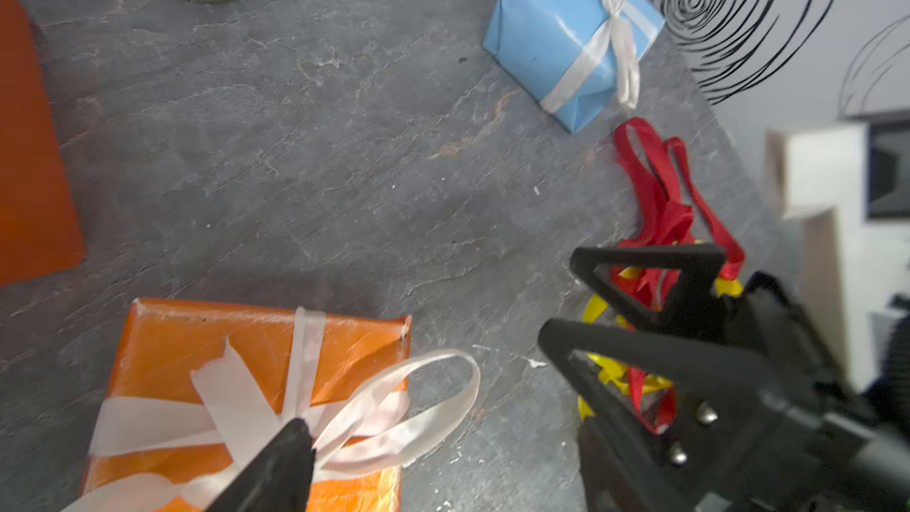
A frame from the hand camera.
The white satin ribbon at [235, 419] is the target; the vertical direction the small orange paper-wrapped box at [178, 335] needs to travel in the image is down.
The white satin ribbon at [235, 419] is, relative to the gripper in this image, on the left.
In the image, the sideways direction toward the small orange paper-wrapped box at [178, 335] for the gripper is left.
